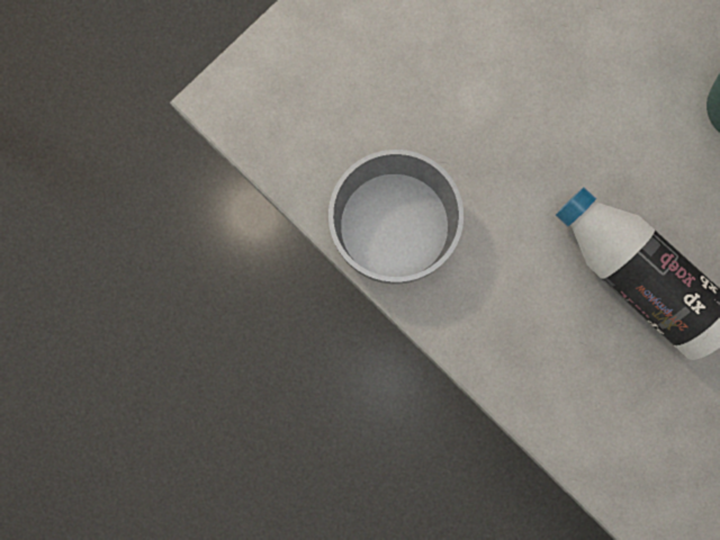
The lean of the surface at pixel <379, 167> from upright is 6 deg.
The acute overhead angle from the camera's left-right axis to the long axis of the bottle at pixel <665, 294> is 45 deg.
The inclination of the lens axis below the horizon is 82 deg.
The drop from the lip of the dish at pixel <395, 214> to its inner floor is 4.0 centimeters.
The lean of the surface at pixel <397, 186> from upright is 90 deg.
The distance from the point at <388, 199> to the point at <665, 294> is 21.8 centimeters.
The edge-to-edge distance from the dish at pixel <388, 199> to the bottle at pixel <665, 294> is 7.3 centimeters.
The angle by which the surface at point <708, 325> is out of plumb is 71 deg.
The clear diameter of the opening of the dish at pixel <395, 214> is 9.4 centimeters.
